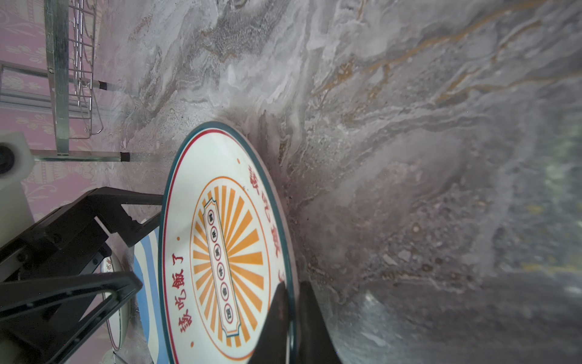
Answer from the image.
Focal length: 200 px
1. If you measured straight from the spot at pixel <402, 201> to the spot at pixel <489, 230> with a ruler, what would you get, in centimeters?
It's about 3 cm.
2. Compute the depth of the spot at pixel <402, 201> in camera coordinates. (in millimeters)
Estimated at 87 mm.
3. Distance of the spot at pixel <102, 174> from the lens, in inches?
The camera is 22 in from the spot at pixel <102, 174>.
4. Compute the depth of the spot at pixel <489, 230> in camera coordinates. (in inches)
3 in, roughly.
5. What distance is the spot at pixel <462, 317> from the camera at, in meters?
Somewhere near 0.08 m.
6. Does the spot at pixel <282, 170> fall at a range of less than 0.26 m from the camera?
Yes
